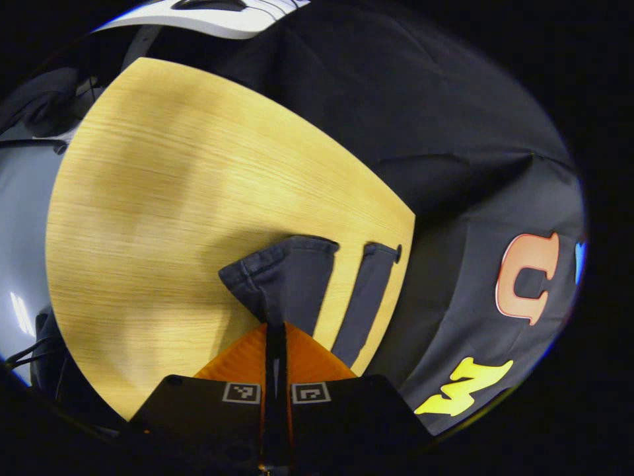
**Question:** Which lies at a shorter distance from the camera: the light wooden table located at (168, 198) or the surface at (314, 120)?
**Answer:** light wooden table located at (168, 198)

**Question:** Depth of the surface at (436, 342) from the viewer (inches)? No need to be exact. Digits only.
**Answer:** 20

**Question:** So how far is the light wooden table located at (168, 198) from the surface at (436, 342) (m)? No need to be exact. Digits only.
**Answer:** 0.73

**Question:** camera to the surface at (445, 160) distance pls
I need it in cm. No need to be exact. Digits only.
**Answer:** 53

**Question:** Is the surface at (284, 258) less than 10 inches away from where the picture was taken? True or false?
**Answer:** true

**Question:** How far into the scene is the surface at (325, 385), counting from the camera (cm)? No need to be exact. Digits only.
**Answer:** 7

